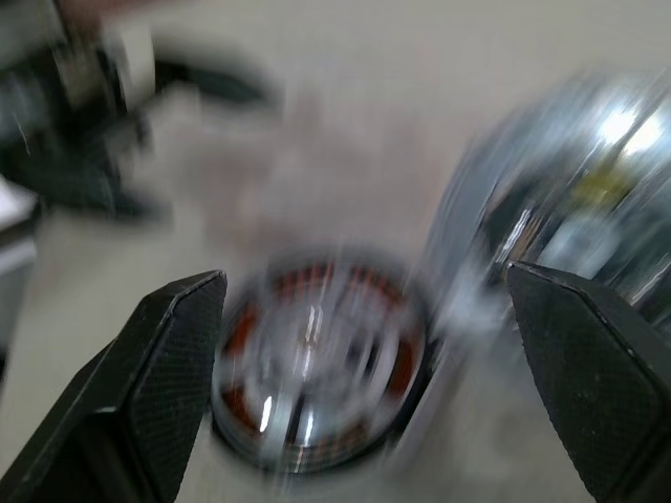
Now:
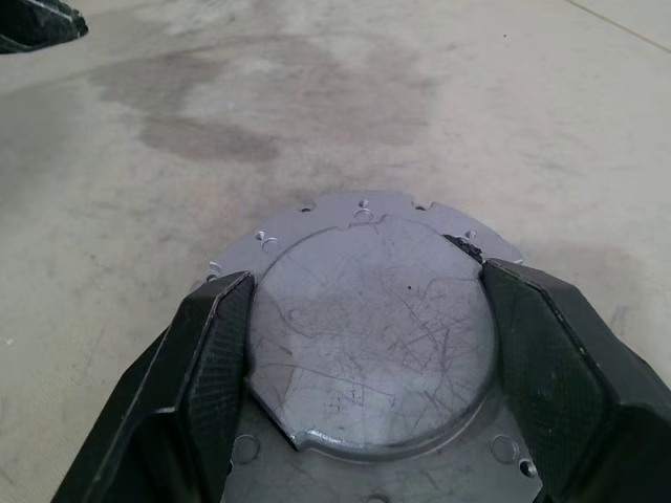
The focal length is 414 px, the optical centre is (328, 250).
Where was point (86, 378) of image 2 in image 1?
hidden
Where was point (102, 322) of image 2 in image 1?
hidden
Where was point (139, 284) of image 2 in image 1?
hidden
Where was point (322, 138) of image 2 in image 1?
[342, 175]
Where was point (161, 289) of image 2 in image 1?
hidden
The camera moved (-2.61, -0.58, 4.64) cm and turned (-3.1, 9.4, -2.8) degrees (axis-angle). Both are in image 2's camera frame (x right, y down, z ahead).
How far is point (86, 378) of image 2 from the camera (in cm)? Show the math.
Same point in image 1: hidden, so can't triangulate
Depth by eye: about 12.7 cm
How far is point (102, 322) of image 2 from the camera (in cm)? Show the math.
Same point in image 1: hidden, so can't triangulate
Depth by eye: about 14.0 cm
